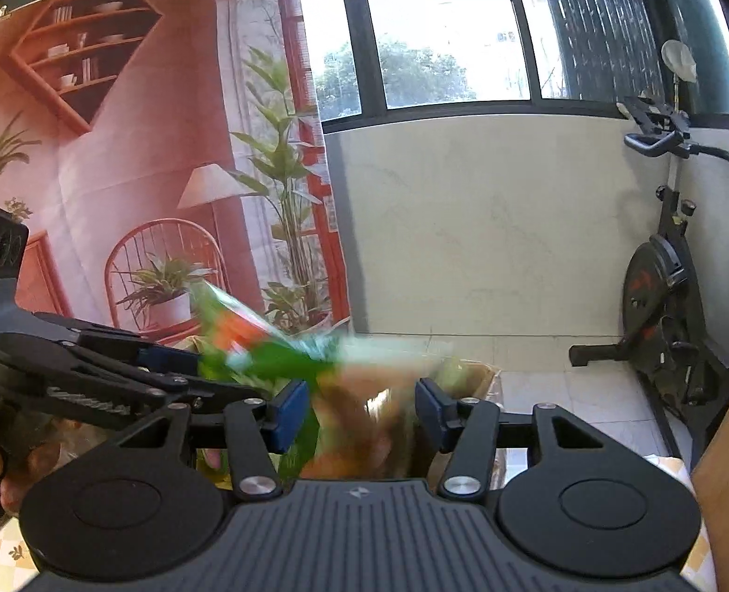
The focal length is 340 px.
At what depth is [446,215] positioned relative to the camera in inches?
55.71

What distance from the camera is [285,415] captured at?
9.5 cm

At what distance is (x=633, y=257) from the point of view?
42.30 inches

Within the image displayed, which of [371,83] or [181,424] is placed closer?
[181,424]

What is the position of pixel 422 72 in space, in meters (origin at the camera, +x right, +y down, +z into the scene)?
(0.266, -1.006, 1.321)

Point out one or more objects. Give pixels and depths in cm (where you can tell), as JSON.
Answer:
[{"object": "printed red room backdrop", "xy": [128, 176], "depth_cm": 80.7}, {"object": "green bag", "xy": [250, 345]}, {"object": "patterned cloth", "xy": [7, 563]}]

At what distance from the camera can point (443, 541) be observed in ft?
0.135

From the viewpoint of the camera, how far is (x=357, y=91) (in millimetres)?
1448

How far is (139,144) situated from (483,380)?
1.077 meters

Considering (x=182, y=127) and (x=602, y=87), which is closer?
(x=182, y=127)

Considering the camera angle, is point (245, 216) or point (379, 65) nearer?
point (245, 216)

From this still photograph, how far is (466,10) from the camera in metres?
1.124

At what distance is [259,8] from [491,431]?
4.771ft

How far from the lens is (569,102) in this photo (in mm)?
1120

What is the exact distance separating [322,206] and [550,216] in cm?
93.0

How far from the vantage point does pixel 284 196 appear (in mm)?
1195

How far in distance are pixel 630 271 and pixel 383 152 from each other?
1.149 meters

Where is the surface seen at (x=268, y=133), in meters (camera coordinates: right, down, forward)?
(-0.335, -0.570, 1.096)
